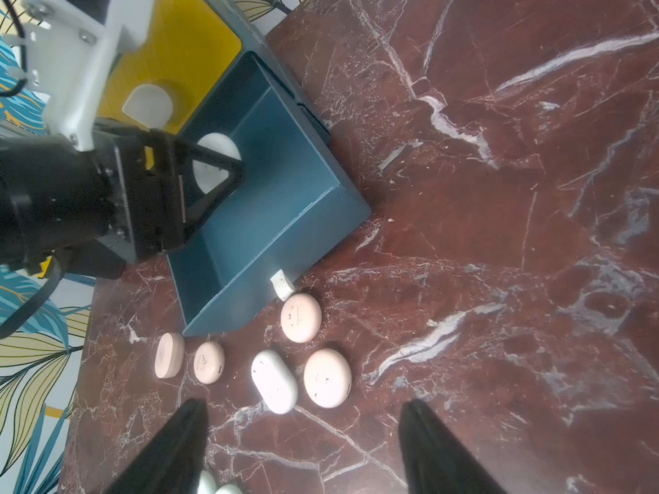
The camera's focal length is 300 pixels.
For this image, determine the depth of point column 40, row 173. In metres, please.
Estimated at 0.132 meters.
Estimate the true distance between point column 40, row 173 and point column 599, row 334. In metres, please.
The distance is about 0.341 meters.
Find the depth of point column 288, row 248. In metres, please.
0.237 meters.
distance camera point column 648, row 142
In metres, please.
The camera is 0.233 meters from point column 648, row 142.
